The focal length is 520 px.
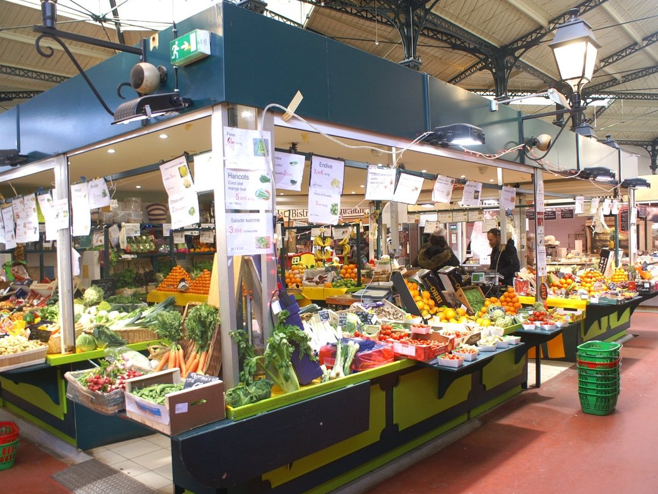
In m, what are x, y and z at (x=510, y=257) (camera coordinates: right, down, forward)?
(2.74, 0.17, 7.85)

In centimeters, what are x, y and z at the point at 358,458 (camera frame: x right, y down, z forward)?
(22, 155, 384)

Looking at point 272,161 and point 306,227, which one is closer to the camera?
point 272,161

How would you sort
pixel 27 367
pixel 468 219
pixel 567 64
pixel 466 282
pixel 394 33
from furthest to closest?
pixel 394 33 > pixel 468 219 > pixel 466 282 > pixel 567 64 > pixel 27 367

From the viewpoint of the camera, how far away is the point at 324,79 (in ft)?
12.3

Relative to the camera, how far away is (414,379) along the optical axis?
432 centimetres

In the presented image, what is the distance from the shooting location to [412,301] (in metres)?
5.18

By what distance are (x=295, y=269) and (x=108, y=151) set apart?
4.69m

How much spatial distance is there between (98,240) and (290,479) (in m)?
5.79

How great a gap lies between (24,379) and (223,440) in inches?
111

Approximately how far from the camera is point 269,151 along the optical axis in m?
3.28

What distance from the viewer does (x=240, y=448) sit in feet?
9.26

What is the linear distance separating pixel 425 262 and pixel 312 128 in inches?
144

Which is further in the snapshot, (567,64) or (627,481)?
(567,64)

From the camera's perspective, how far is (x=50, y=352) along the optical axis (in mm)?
4591

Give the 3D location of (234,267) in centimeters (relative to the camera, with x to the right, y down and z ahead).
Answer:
(-59, 13, 330)

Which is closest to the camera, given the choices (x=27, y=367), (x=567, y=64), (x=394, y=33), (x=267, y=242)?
(x=267, y=242)

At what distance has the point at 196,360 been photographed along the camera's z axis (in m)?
3.36

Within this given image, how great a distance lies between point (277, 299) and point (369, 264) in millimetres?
5427

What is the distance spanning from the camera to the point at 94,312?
547 cm

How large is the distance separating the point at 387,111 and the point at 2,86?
48.6 feet

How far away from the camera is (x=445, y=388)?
4.55 meters

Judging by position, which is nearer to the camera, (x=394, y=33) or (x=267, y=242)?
(x=267, y=242)
